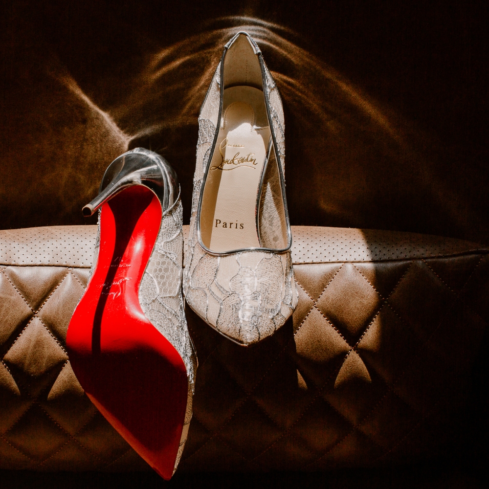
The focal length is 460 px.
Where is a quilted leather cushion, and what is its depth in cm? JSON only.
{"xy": [247, 400], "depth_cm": 38.7}
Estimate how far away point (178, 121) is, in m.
0.45
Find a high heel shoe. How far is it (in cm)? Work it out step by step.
Position in the image: (137, 312)
Opposite edges: (132, 150), (163, 477)
Apparent span = sqrt((163 - 132)^2 + (477 - 150)^2) = 328 px
Real span ≈ 22.9 cm
Depth = focal length * real span / apparent span = 460 * 22.9 / 328 = 32.1 cm
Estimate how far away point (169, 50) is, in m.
0.43
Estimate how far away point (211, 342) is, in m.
0.38
